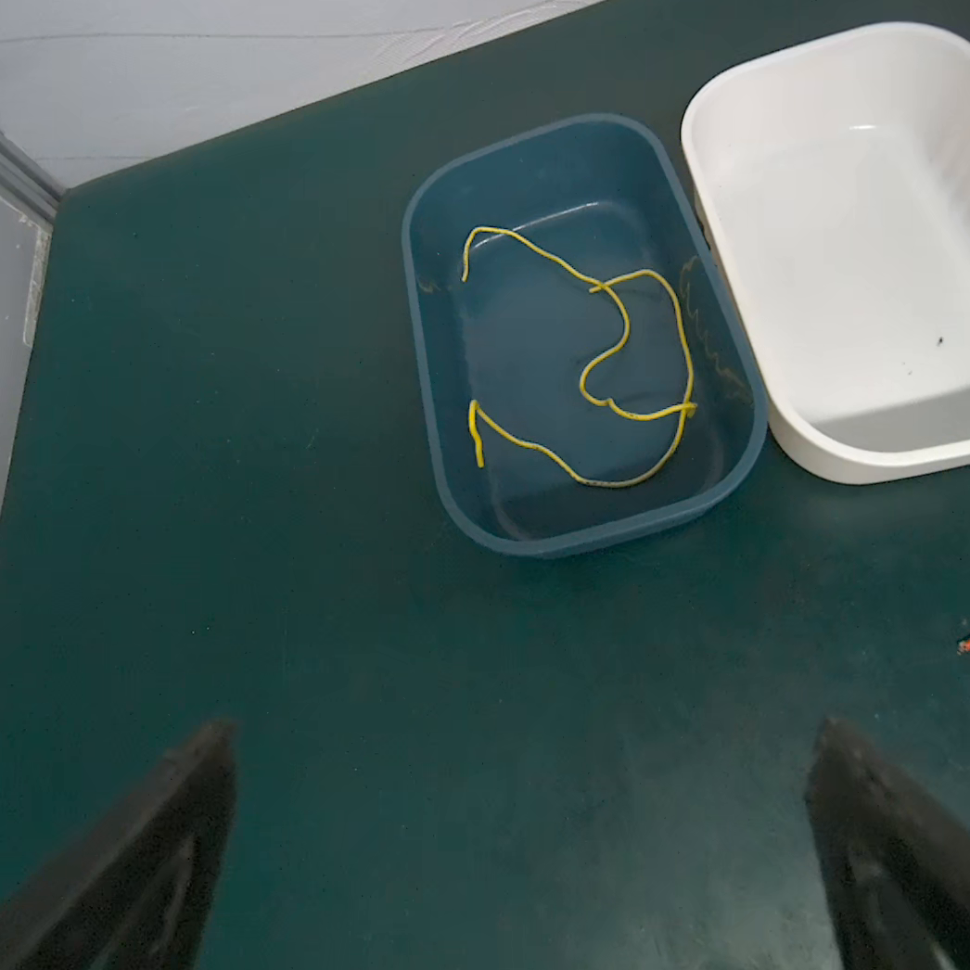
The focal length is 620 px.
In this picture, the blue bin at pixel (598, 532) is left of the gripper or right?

Going by the photo, right.

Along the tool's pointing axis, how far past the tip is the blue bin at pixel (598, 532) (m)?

About 0.169 m, forward only.

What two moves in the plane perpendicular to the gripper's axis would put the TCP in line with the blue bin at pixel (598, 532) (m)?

You'd move 0.041 m right and 0.087 m down.

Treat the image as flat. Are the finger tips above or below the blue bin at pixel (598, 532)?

In the image, the finger tips are below the blue bin at pixel (598, 532).

